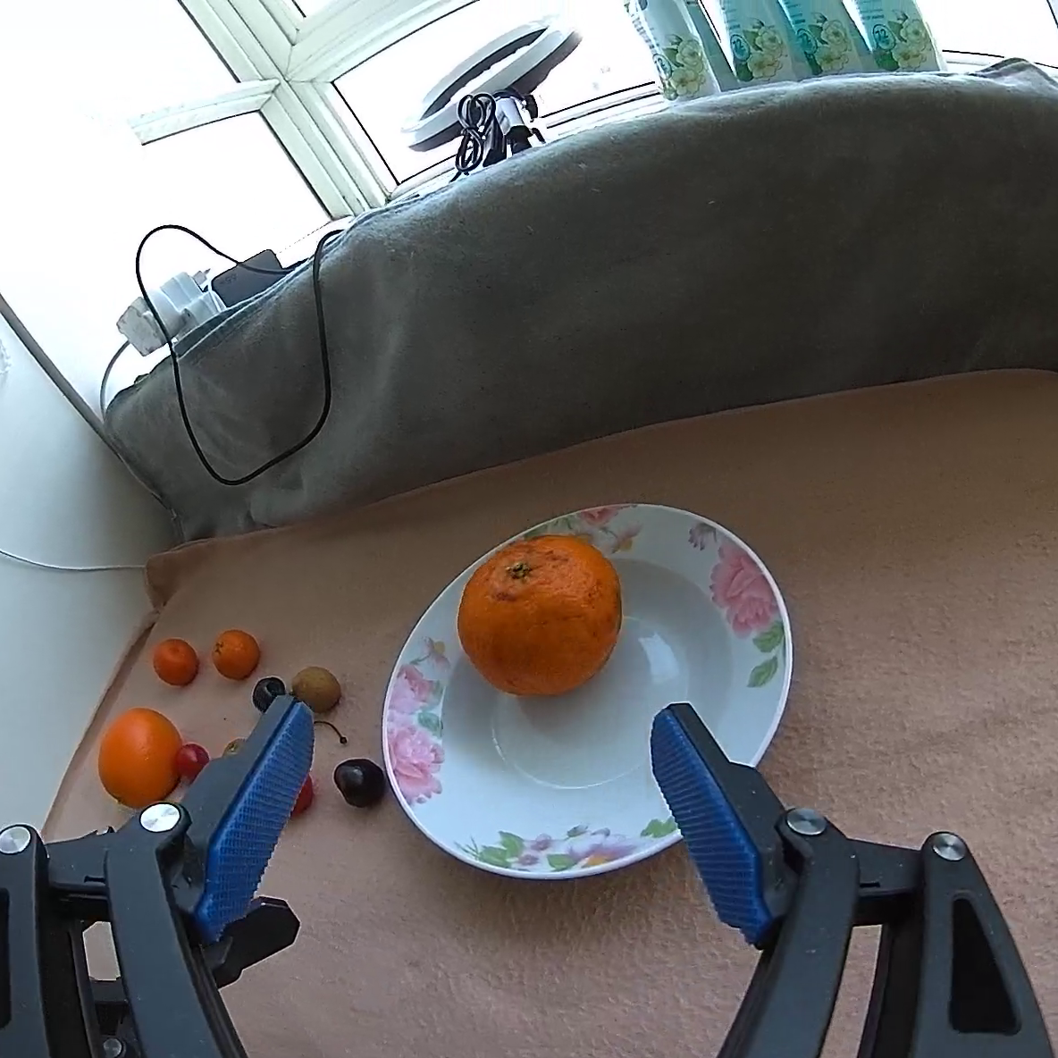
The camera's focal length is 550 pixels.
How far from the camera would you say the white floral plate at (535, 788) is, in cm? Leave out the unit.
21.3
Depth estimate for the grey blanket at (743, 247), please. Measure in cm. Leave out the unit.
21.4
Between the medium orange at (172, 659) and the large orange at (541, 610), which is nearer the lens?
large orange
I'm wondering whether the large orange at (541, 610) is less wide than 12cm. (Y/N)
Y
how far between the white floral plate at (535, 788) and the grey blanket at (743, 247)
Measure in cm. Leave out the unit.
26.9
